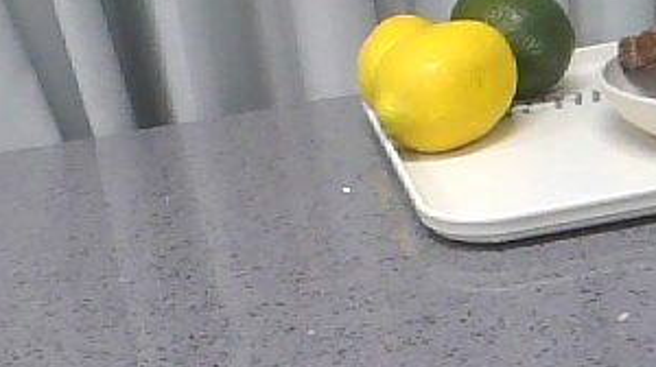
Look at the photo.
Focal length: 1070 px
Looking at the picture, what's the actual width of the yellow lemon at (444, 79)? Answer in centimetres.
roughly 8cm
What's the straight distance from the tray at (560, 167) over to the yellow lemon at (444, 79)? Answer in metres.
roughly 0.07m
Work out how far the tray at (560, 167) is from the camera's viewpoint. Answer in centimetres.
roughly 50cm
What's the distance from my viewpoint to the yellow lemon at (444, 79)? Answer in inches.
roughly 21in
